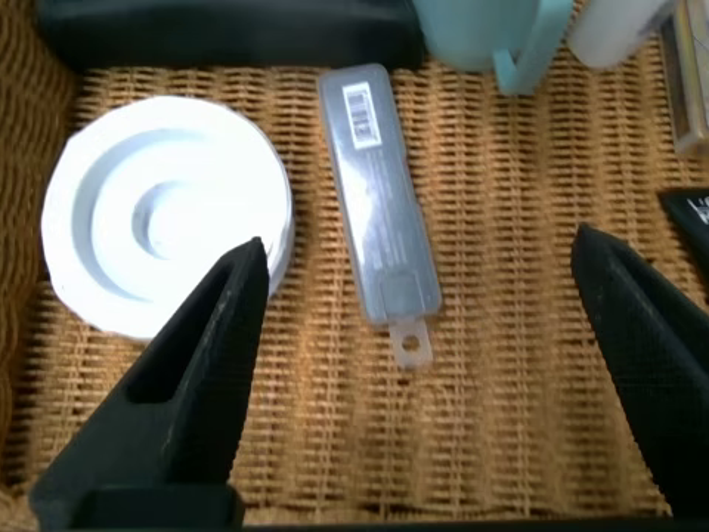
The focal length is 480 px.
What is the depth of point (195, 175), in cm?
20.8
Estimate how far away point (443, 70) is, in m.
0.252
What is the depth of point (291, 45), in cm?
23.1
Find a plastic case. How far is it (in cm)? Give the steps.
Pixel: (378, 200)
Edge pixels: (348, 68), (417, 366)
Size in the image = √((417 − 348)² + (366 − 68)²) = 306 px
Physical size ≈ 14.5 cm
Depth = focal length × physical size ÷ size in the image = 480 × 14.5 ÷ 306 = 22.7 cm
